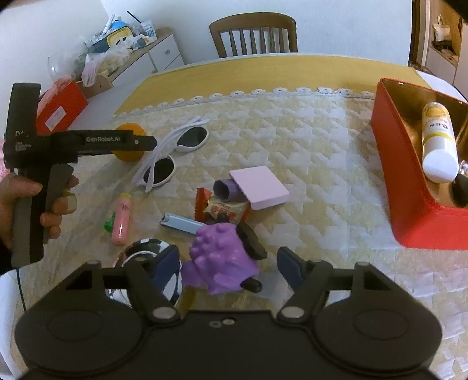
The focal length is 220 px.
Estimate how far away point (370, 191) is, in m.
0.179
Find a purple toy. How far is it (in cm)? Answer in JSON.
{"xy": [220, 267], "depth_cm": 13.4}
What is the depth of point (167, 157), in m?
0.267
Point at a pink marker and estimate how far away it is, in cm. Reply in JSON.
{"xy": [122, 210], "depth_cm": 22.1}
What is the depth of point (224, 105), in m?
0.310
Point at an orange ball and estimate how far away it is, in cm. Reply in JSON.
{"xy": [129, 156], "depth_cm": 26.8}
